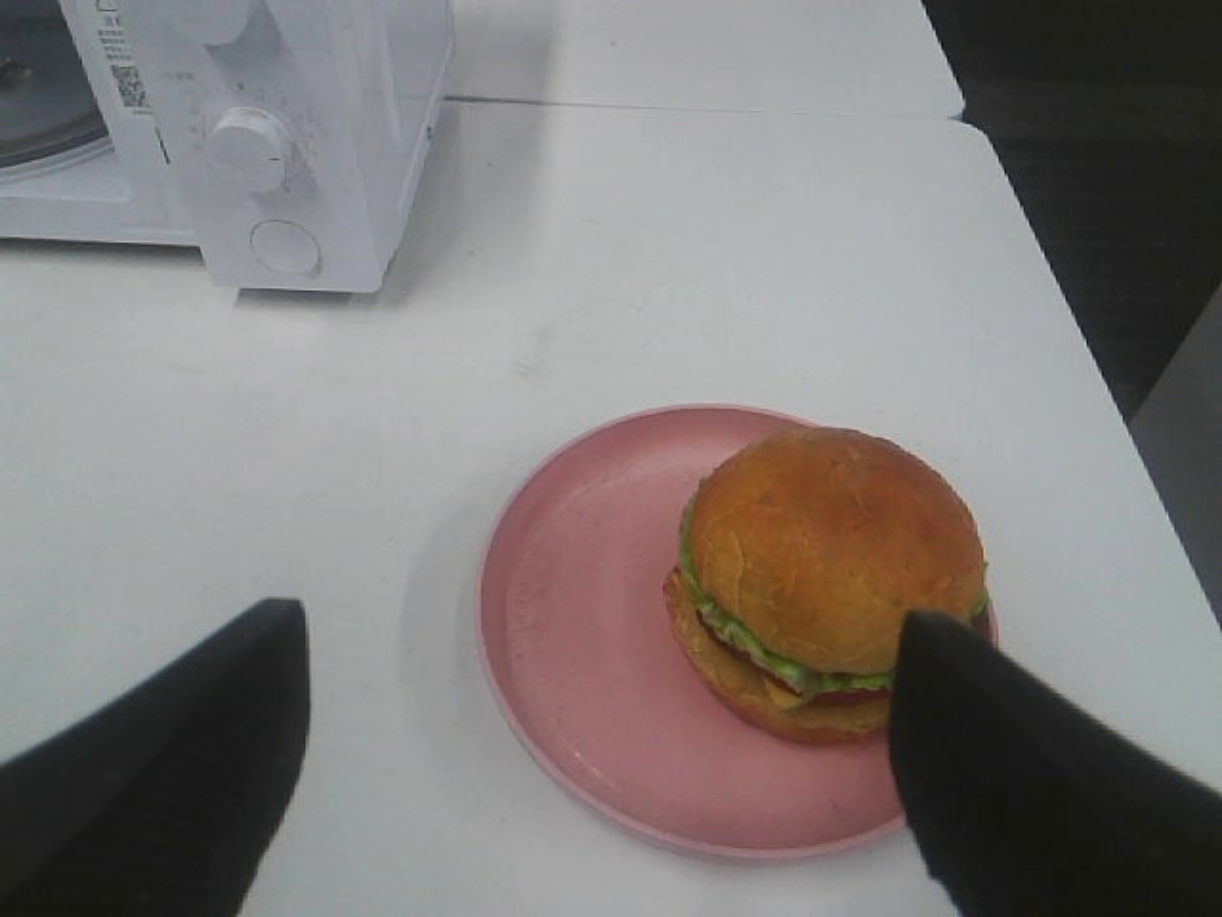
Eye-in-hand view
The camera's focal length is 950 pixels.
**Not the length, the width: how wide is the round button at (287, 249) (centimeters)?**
3.5 centimeters

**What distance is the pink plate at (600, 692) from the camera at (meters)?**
0.375 meters

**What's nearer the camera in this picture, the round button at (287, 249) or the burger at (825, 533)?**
the burger

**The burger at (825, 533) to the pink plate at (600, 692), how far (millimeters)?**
119 millimeters

